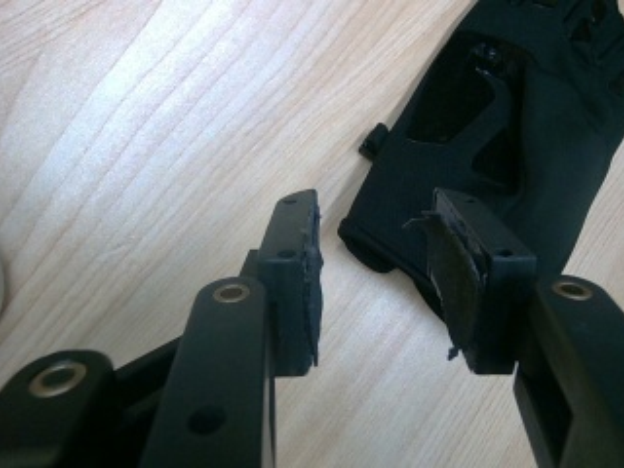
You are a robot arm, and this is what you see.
| 3D dist the spot at pixel (47, 283) to the spot at pixel (511, 363) | 14.8 centimetres. |
| camera-to-spot at pixel (521, 63) distance | 18.0 centimetres. |
| 3D distance between the spot at pixel (451, 88) and the spot at pixel (355, 141) | 4.6 centimetres. |
| Distance (the spot at pixel (429, 303), the spot at pixel (521, 63)) | 11.4 centimetres. |
| camera-to-spot at pixel (511, 363) distance | 8.3 centimetres. |
